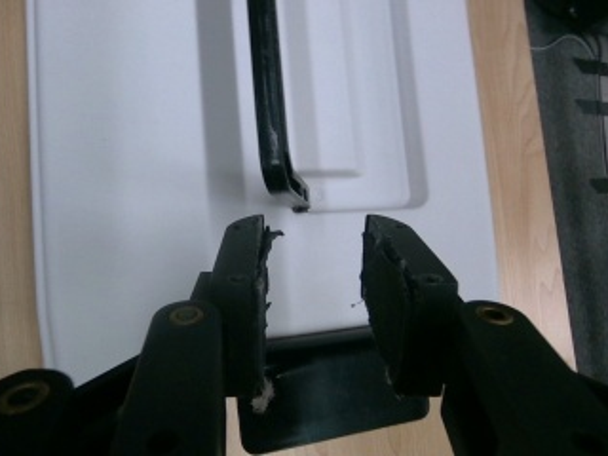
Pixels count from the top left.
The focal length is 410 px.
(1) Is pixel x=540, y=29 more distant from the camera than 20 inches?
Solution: yep
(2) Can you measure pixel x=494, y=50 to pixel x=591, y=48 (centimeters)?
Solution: 129.3 centimeters
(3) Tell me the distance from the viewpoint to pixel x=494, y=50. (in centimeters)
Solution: 38.4 centimeters
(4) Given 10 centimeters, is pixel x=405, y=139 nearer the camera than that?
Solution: nope
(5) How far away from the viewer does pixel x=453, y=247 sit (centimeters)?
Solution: 17.5 centimeters
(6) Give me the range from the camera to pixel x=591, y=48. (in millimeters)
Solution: 1359 millimeters
